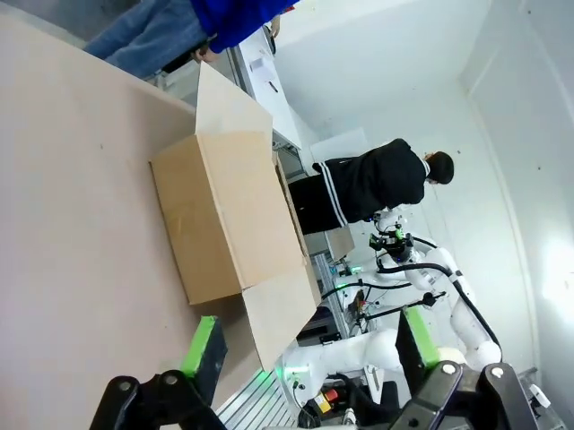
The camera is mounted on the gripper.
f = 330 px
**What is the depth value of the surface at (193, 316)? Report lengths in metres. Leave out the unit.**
0.49

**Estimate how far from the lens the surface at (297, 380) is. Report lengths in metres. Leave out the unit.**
0.96

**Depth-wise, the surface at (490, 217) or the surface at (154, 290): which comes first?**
surface at (154, 290)

